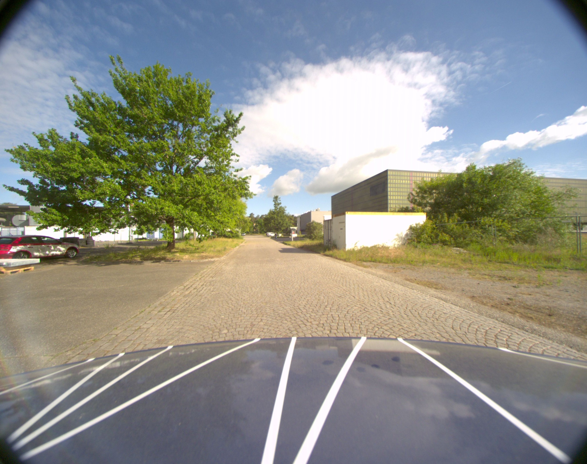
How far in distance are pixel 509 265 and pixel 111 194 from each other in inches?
692

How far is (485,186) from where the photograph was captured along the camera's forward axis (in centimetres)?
1463

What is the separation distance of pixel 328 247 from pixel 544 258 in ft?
34.8

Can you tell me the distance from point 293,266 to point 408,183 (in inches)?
1096

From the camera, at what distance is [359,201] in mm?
38222

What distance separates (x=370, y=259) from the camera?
35.0 ft

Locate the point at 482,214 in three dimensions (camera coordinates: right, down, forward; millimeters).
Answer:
(15114, -1607, 16586)

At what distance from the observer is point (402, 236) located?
14.3 meters

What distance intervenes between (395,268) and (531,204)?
14745 millimetres

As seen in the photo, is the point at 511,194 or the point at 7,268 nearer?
the point at 7,268

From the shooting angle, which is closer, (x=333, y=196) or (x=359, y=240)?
(x=359, y=240)

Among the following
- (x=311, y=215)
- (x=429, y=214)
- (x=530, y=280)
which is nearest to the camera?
(x=530, y=280)

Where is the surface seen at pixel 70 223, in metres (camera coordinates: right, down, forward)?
(-10.02, -0.49, 9.23)

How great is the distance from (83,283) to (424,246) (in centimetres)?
1615

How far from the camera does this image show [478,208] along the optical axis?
15.1 meters

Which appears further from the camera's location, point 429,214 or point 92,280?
point 429,214

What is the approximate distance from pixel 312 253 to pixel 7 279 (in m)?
14.6

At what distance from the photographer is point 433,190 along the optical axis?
19.4 metres

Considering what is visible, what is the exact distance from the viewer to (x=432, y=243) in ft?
44.1

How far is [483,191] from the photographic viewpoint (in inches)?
590

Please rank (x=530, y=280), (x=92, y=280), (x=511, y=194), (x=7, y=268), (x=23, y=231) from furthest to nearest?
(x=23, y=231), (x=511, y=194), (x=7, y=268), (x=92, y=280), (x=530, y=280)

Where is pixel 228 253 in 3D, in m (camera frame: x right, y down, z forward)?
(-5.02, 1.46, 15.62)

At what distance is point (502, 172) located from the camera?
14982 millimetres
